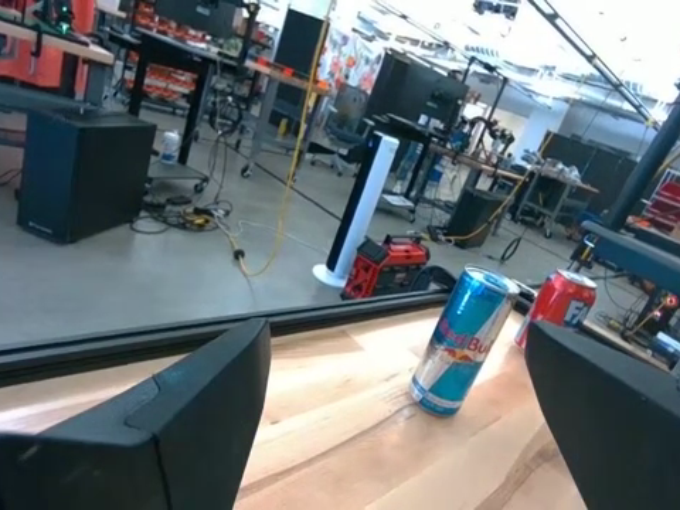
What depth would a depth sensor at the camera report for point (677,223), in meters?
About 3.83 m
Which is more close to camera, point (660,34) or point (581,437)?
Point (581,437)
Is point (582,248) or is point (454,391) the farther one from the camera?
Point (582,248)
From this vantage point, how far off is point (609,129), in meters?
About 4.58 m
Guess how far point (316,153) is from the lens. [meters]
About 5.31 m
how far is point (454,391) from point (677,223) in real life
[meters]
About 4.46 m
